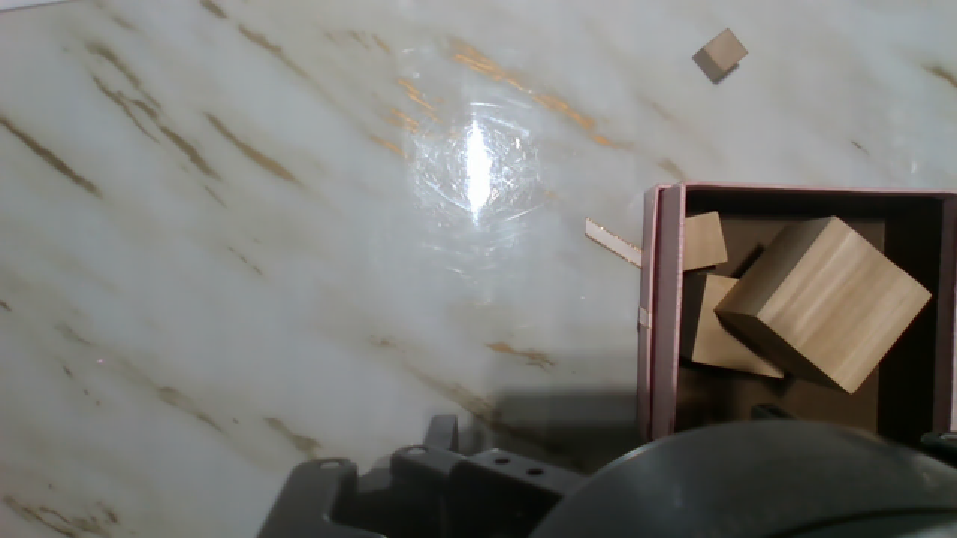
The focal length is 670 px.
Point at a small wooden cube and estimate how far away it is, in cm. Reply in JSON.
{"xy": [823, 305], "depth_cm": 31.0}
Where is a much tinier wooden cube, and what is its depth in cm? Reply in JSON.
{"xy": [712, 348], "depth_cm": 36.7}
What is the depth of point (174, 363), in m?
0.427
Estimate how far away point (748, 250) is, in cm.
41.7
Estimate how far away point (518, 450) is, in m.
0.427
